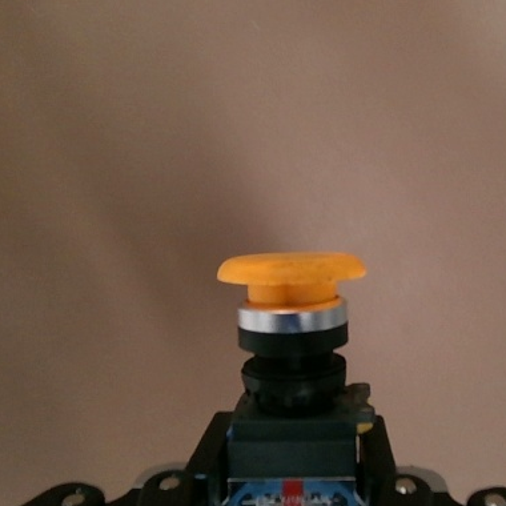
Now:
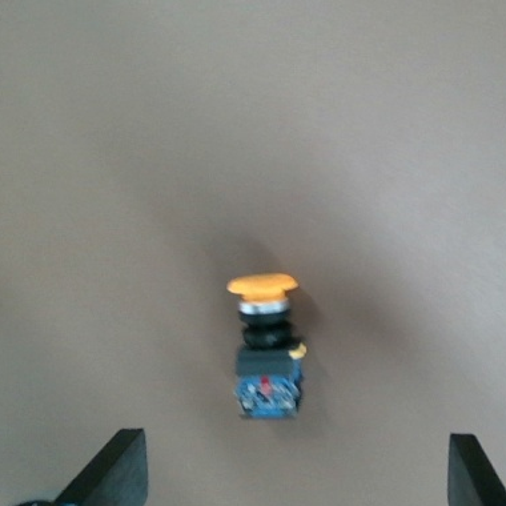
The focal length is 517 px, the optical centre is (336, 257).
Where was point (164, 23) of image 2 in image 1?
[183, 66]
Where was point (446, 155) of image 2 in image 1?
[375, 217]
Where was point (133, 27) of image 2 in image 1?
[157, 62]
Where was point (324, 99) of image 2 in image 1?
[296, 156]
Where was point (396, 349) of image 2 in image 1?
hidden
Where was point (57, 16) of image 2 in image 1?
[94, 36]
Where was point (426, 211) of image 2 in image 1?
[353, 254]
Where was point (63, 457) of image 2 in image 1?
[25, 390]
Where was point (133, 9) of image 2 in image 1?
[160, 48]
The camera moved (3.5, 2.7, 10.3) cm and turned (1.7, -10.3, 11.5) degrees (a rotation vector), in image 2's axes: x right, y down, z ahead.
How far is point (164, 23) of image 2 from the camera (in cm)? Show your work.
Match in image 1: (183, 66)
Lens distortion: small
Without the rotation = (183, 66) rotated by (-1.7, 10.3, -11.5) degrees = (249, 114)
Disparity in y = 114 - 23 = 91 px
Pixels from centre = 114 - 257 = -143 px
Depth = (focal length * move down - pixels from centre * move ahead) / disparity = (517 * 2.7 - (-143) * 10.3) / 91 = (1395.9 - (-1472.9)) / 91 = 2868.8 / 91 = 31.5 cm
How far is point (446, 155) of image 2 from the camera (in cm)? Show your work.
Match in image 1: (375, 217)
Lens distortion: small
Without the rotation = (375, 217) rotated by (-1.7, 10.3, -11.5) degrees = (462, 215)
Disparity in y = 215 - 155 = 60 px
Pixels from centre = 215 - 257 = -42 px
Depth = (focal length * move down - pixels from centre * move ahead) / disparity = (517 * 2.7 - (-42) * 10.3) / 60 = (1395.9 - (-432.6)) / 60 = 1828.5 / 60 = 30.5 cm
